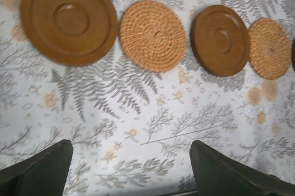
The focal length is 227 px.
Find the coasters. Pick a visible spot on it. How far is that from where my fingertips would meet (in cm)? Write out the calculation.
Where the fingertips would meet: at (130, 145), depth ≈ 14.9 cm
Coasters: at (153, 35), depth ≈ 30.2 cm
Ahead = object depth - fingertip depth = 30.2 - 14.9 = 15.3 cm
Right of the fingertips ≈ 2.7 cm
Down from the fingertips ≈ -12.7 cm
Distance = √(ahead² + right² + down²) = √(15.3² + 2.7² + (-12.7)²) = 20.1 cm
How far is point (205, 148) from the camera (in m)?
0.12
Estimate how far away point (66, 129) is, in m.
0.26
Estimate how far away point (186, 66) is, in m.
0.33
